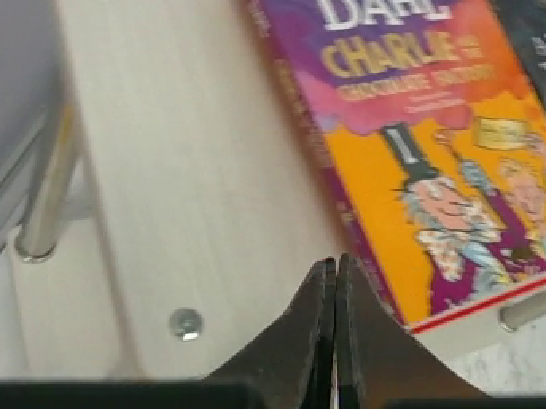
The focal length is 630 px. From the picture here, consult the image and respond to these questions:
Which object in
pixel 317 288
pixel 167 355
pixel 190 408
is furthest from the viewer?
pixel 167 355

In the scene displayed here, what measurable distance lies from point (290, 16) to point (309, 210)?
0.091 metres

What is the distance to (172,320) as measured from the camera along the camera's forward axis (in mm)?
229

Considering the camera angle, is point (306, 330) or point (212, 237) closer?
point (306, 330)

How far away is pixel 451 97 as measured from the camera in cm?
29.3

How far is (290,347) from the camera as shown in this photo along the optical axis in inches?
3.63

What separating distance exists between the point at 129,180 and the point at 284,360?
0.174m

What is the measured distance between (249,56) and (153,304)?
134 millimetres

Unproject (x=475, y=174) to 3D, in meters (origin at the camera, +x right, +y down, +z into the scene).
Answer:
(0.093, -0.014, 0.278)

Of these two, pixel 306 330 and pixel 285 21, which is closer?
pixel 306 330

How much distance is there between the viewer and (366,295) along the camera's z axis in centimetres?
11.6

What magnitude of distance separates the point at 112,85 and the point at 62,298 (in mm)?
288

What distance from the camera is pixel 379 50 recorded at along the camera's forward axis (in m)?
0.294

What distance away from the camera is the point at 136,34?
0.284m

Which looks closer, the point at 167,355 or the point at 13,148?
the point at 167,355

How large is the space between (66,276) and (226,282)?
0.311 m

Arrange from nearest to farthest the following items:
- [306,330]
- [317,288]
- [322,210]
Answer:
[306,330] → [317,288] → [322,210]

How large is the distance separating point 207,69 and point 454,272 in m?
0.143

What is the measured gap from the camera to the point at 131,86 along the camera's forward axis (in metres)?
0.270

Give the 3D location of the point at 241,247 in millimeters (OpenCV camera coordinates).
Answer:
(-12, 17, 253)

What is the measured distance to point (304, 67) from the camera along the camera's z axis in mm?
277

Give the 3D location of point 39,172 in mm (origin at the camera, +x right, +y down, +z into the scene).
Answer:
(-154, -21, 432)

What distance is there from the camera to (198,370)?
22.4cm
